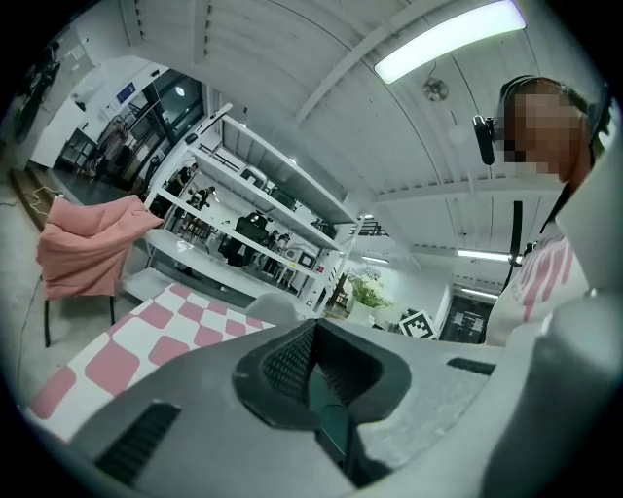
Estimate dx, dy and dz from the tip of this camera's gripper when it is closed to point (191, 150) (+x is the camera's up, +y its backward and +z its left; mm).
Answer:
(848, -741, 991)

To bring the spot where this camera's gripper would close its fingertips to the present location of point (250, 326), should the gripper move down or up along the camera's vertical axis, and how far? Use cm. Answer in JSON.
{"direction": "down", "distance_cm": 21.1}

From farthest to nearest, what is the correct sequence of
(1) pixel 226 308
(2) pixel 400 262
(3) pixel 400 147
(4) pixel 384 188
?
(2) pixel 400 262, (4) pixel 384 188, (3) pixel 400 147, (1) pixel 226 308

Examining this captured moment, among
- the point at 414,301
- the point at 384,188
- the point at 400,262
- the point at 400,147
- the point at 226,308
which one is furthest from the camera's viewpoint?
the point at 400,262

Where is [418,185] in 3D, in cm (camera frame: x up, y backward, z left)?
(99.6, -192.6, -165.5)

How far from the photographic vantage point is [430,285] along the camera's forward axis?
3.667 metres

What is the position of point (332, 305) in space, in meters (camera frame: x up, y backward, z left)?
(-2.047, -4.980, -0.688)

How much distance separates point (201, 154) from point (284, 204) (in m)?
0.894

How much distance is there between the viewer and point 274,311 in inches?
33.49

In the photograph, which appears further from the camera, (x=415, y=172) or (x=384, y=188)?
(x=384, y=188)

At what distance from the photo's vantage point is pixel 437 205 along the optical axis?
202.2 centimetres

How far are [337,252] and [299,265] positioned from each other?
738mm

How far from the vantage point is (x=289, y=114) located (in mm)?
1709

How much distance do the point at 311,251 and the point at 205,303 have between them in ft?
4.519

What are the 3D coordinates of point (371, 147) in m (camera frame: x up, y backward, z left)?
(1.441, -1.773, -0.830)

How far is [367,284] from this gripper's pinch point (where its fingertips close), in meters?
0.411

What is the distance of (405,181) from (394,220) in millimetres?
1245

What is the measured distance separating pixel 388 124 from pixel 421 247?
10.600ft

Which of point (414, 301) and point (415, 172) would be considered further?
point (414, 301)

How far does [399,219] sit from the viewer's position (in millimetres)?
2987

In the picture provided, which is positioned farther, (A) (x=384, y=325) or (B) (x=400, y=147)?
(A) (x=384, y=325)

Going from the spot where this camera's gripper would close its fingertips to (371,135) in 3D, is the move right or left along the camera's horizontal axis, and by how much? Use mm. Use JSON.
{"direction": "right", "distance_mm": 769}

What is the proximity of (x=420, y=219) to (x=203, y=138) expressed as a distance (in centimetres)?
885.9

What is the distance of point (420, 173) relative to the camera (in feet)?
5.644

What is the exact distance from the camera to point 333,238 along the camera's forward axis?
193.4 cm

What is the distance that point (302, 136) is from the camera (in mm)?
1926

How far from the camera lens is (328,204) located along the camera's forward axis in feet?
5.735
